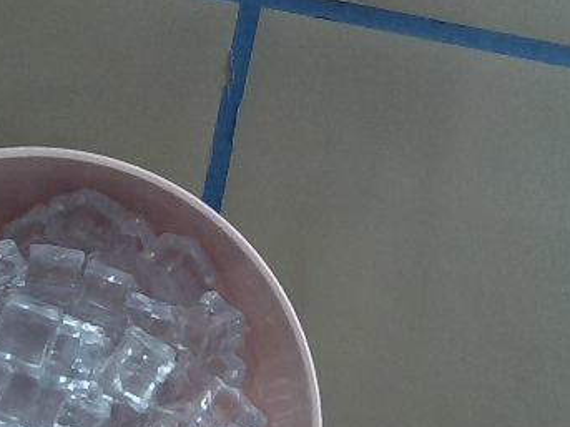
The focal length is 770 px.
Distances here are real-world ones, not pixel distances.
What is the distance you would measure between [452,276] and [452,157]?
5.7 cm

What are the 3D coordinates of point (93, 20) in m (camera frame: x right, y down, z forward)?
(-0.090, -0.092, 0.359)

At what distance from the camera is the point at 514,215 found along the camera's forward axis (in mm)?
384

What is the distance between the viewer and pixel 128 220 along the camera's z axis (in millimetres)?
312

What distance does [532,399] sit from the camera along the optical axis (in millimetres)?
384

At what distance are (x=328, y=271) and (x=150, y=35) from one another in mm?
141

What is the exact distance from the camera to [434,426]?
0.377 meters

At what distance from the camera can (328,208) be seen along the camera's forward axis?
14.65 inches

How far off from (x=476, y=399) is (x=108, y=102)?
0.741 ft

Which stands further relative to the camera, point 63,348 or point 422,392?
point 422,392

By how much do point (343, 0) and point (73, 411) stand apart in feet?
0.739

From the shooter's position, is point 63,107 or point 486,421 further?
point 486,421

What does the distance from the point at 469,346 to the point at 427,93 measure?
12.3 centimetres

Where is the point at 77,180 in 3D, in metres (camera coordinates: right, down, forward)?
(-0.080, -0.013, 0.289)

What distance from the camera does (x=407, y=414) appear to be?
37.5cm

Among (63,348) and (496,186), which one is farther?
(496,186)

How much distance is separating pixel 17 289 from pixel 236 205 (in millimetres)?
113

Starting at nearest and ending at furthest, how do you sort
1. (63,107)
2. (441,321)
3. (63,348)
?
1. (63,348)
2. (63,107)
3. (441,321)

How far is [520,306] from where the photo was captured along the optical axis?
1.260 feet

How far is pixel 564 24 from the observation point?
390 millimetres

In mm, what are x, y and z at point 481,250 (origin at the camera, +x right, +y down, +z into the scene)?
(93, 18, 382)

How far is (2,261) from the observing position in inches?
11.71

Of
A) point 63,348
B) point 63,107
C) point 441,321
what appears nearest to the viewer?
point 63,348
